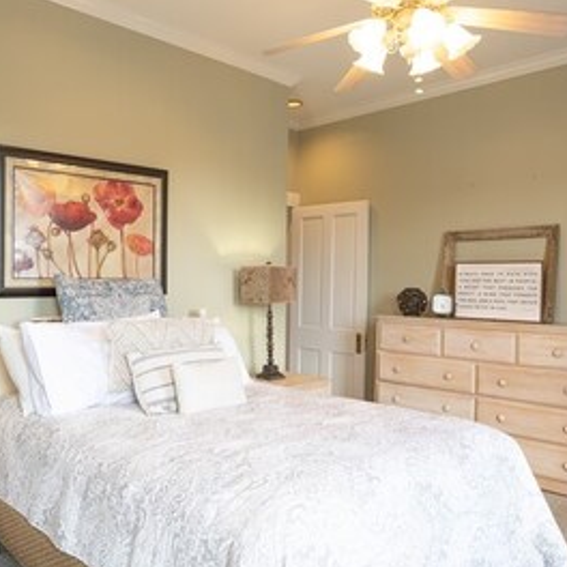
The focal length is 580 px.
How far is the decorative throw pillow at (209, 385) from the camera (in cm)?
252.7
